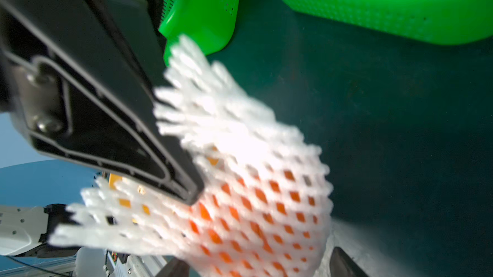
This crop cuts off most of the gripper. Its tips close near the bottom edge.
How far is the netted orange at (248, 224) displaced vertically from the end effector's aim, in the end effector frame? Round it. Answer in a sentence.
The gripper's vertical error to the netted orange at (248, 224), expressed in its own frame, is 2 centimeters up.

